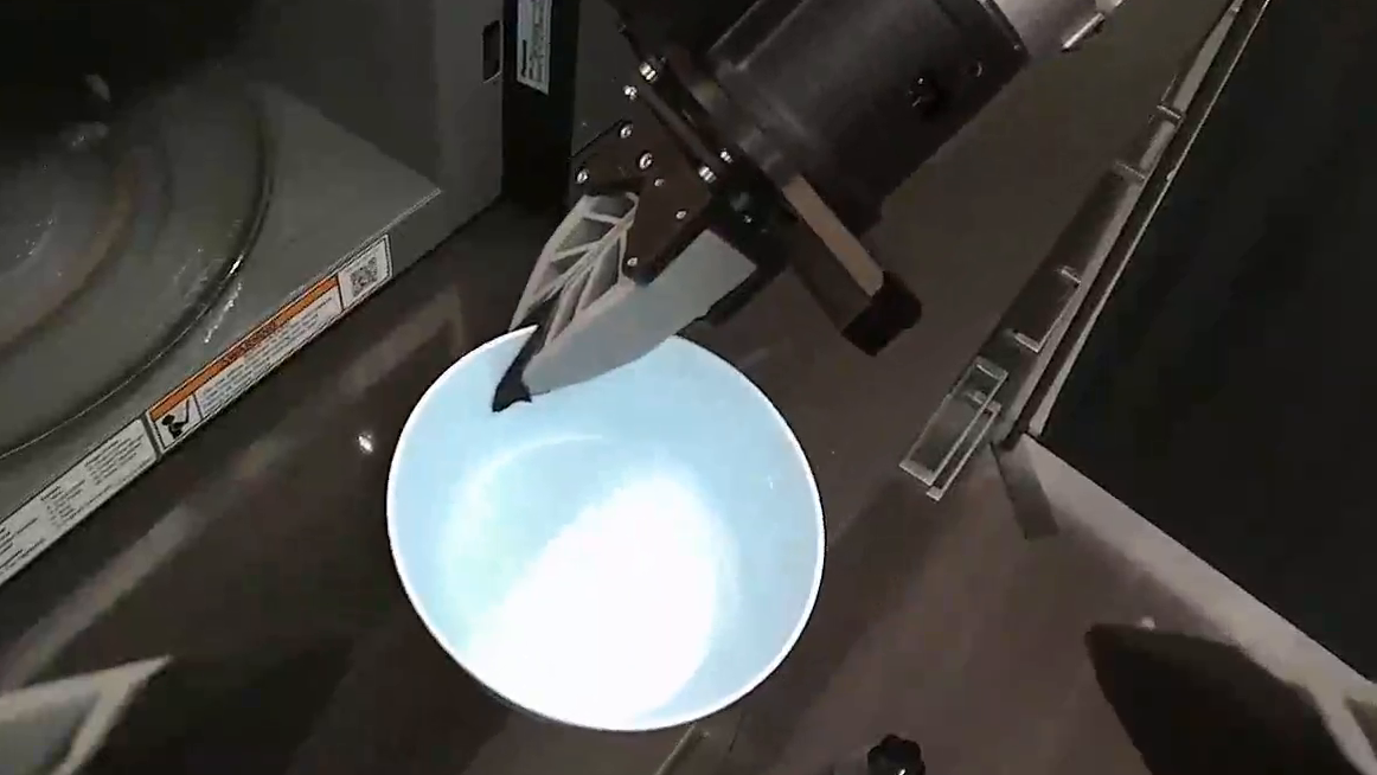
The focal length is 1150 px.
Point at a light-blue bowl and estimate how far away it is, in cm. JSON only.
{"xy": [602, 546], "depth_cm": 34.6}
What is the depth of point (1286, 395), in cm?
125.0
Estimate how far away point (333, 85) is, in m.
0.54
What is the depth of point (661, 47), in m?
0.29
